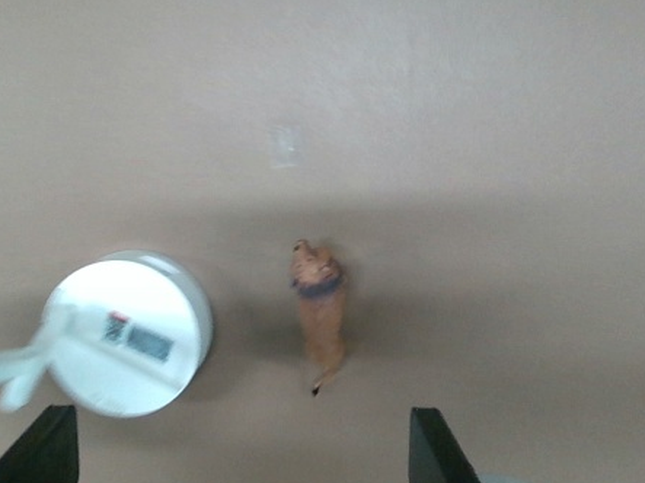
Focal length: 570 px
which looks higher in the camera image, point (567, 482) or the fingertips The fingertips.
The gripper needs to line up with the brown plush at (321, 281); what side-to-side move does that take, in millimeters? 34 mm to the right.
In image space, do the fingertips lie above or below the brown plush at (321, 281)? Below.
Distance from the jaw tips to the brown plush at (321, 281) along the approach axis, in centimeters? 17.8 cm.
